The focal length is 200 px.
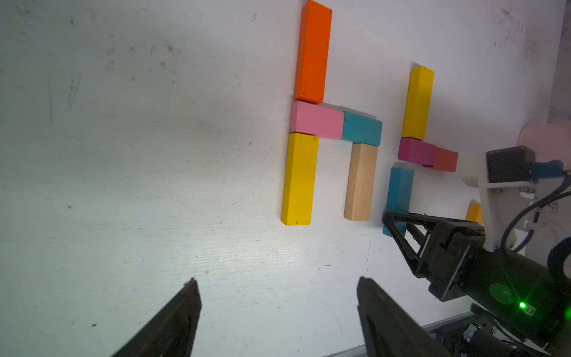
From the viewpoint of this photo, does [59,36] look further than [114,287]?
No

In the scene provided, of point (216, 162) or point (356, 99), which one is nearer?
point (216, 162)

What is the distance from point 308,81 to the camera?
200 mm

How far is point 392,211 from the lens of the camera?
0.275 m

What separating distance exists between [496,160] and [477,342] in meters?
0.381

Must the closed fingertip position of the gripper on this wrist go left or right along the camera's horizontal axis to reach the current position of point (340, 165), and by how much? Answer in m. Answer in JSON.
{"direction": "right", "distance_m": 0.069}

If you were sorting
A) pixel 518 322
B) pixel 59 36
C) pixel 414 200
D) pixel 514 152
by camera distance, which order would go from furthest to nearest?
1. pixel 414 200
2. pixel 514 152
3. pixel 518 322
4. pixel 59 36

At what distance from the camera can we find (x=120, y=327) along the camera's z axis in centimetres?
16.8

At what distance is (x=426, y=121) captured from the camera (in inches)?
11.03

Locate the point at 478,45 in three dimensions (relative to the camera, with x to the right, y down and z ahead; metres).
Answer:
(0.324, -0.202, 0.330)

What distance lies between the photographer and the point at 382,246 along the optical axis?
28.4 centimetres

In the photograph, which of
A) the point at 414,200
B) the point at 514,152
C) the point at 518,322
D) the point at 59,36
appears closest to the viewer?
the point at 59,36

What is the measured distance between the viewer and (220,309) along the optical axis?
0.200m

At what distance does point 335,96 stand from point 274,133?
8.6cm

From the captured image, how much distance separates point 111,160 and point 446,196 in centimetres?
44.8

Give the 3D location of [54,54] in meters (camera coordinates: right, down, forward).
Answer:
(-0.157, -0.078, 0.137)

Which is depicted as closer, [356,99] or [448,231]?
[448,231]

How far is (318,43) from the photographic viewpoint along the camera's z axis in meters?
0.200

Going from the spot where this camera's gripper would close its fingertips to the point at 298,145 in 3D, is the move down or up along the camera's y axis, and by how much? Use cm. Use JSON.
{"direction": "up", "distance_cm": 7.9}

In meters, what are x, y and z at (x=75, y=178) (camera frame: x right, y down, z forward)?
(-0.153, 0.002, 0.147)

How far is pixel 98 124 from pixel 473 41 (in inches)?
20.03

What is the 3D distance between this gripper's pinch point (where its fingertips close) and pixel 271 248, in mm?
123

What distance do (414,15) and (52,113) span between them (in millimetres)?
394

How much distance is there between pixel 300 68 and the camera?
0.200 m

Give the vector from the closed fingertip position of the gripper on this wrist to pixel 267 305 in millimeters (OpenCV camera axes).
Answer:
(-17, 83, 125)

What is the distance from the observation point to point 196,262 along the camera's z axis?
186mm

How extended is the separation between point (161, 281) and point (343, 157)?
22.1 cm
